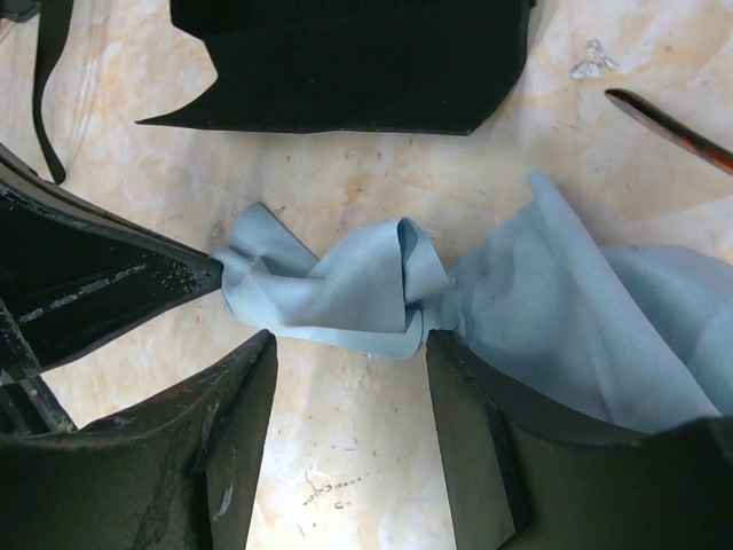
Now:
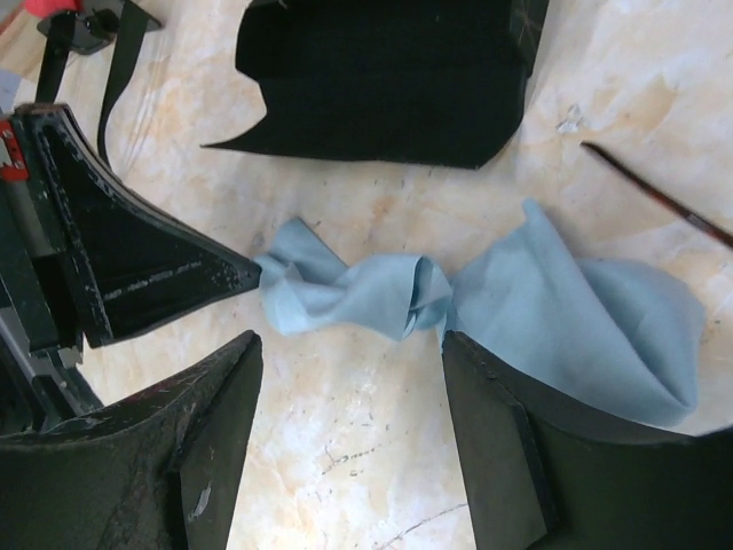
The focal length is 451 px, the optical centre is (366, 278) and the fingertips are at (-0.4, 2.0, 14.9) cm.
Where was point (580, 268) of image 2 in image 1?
[607, 259]
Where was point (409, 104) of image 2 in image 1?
[381, 54]
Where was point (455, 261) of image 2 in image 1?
[446, 252]
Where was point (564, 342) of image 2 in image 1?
[589, 355]
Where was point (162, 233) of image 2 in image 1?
[87, 235]
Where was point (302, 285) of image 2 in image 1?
[272, 281]
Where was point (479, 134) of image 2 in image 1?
[470, 87]
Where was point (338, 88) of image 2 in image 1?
[295, 40]
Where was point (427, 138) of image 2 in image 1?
[404, 95]
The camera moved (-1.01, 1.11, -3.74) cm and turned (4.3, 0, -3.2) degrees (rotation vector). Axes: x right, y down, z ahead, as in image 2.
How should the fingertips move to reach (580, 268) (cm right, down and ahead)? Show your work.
In image 1: (607, 259)
Lens distortion: small
Corrected for the turn = (607, 259) rotated by (-4.3, 0, 3.2) degrees = (607, 306)
Shift in y = 306 − 268 = 38 px
Pixels from centre = 306 − 278 = 28 px
Depth = (focal length × move down − pixels from centre × move ahead) ÷ shift = (451 × 1.11 − 28 × (-3.74)) ÷ 38 = (500.61 − (-104.72)) ÷ 38 = 605.33 ÷ 38 = 15.9 cm
Right of the camera = (x − centre x) × depth ÷ focal length = (580 − 366) × 15.9 ÷ 451 = 7.5 cm
Down from the camera = (y − centre y) × depth ÷ focal length = (268 − 278) × 15.9 ÷ 451 = -0.4 cm
From the fingertips = (right, down, depth) − fingertips = (7.5, -0.4, 15.9) − (-0.4, 2.0, 14.9) = (7.9, -2.4, 1.0) cm
If I closed now, would that point be between the fingertips? no
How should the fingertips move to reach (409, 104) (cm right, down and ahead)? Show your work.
In image 1: (381, 54)
Lens distortion: small
Corrected for the turn = (381, 54) rotated by (-4.3, 0, 3.2) degrees = (392, 96)
Shift in x = 392 − 409 = -17 px
Pixels from centre = 392 − 366 = 26 px
Depth = (focal length × move right − pixels from centre × move ahead) ÷ shift = (451 × (-1.01) − 26 × (-3.74)) ÷ (-17) = (-455.51 − (-97.24)) ÷ (-17) = -358.27 ÷ (-17) = 21.1 cm
Right of the camera = (x − centre x) × depth ÷ focal length = (409 − 366) × 21.1 ÷ 451 = 2.0 cm
Down from the camera = (y − centre y) × depth ÷ focal length = (104 − 278) × 21.1 ÷ 451 = -8.1 cm
From the fingertips = (right, down, depth) − fingertips = (2.0, -8.1, 21.1) − (-0.4, 2.0, 14.9) = (2.4, -10.1, 6.2) cm
If I closed now, would that point be between the fingertips? no
